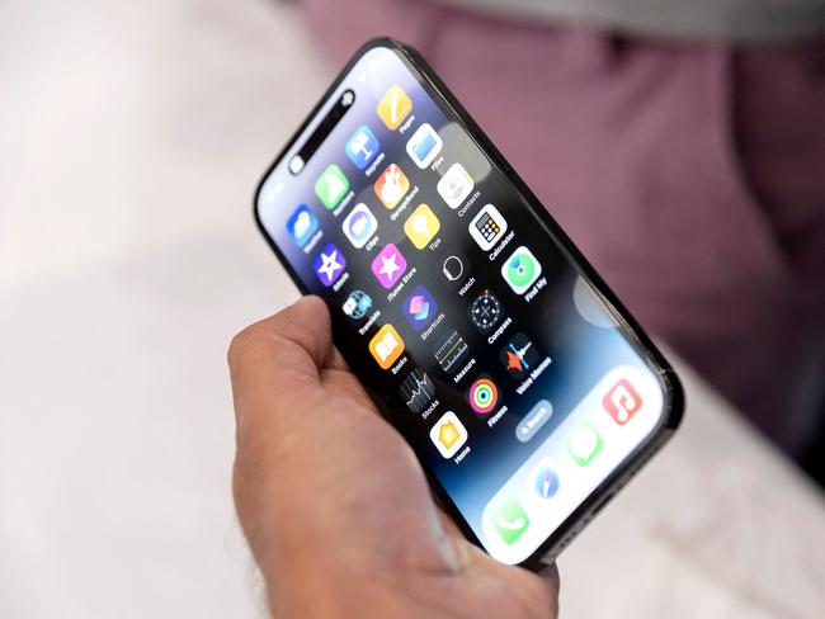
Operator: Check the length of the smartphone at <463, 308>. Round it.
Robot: Estimated 13 centimeters.
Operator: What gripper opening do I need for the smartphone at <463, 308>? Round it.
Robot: About 7 centimeters.
